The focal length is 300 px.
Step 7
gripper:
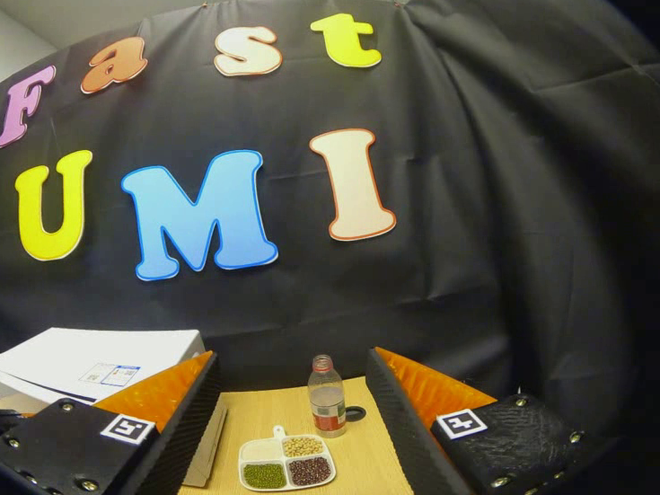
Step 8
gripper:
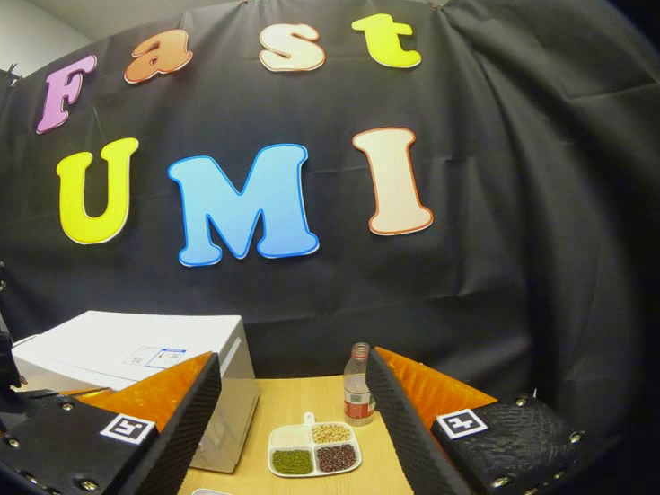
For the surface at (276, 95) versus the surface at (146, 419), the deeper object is the surface at (276, 95).
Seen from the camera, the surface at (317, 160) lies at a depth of 0.669m.
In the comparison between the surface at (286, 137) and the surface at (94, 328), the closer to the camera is the surface at (94, 328).
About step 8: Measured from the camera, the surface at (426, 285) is 0.707m away.
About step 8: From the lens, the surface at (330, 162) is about 0.673m away.
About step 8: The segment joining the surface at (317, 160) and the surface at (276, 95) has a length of 0.230m.
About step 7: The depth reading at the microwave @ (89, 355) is 0.332m.
